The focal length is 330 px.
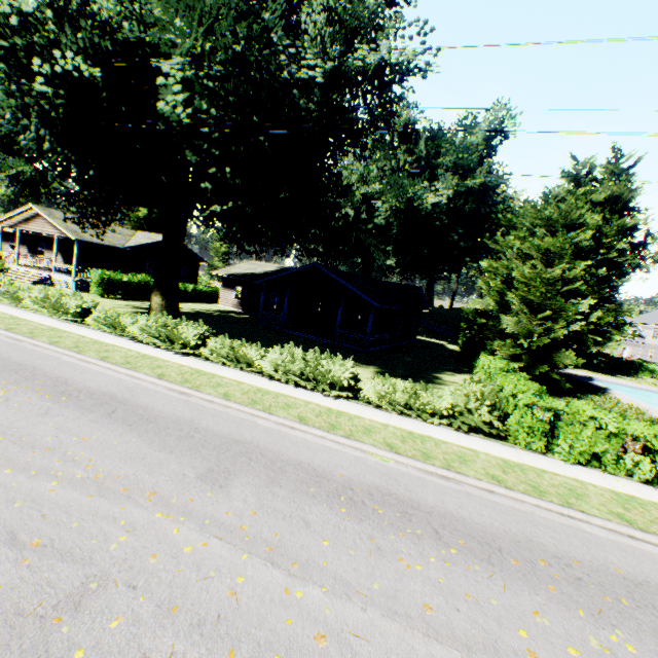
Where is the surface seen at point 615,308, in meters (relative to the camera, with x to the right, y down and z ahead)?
(30.76, -2.15, 35.34)

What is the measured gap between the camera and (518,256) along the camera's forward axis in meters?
24.3

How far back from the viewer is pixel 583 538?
6.67m

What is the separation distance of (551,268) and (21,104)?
2732cm

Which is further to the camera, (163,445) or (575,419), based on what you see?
(575,419)

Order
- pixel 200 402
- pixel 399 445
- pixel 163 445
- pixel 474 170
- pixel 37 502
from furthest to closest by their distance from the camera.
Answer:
pixel 474 170 → pixel 200 402 → pixel 399 445 → pixel 163 445 → pixel 37 502

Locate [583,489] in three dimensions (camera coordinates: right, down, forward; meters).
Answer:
(6.57, 4.16, 8.50)

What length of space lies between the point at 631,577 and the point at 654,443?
17.7 ft

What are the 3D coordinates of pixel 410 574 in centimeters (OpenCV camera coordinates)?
(124, 372, 500)

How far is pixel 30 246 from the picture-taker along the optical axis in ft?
122

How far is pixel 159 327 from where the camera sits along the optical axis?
14961 millimetres

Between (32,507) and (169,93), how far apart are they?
1521cm

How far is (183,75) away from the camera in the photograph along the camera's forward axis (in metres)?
12.8

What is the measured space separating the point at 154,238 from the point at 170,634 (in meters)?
38.9

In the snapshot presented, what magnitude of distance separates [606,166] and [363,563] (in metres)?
49.1

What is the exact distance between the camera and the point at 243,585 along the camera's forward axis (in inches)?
171

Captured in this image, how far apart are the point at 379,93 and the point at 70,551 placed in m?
19.6

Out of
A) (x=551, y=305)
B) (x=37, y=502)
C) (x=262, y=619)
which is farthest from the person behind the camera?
(x=551, y=305)

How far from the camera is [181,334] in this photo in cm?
1457

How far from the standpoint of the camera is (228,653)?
139 inches

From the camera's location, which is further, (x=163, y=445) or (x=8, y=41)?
(x=8, y=41)

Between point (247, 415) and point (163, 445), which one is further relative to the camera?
point (247, 415)

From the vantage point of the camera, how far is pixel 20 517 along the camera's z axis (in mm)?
4758
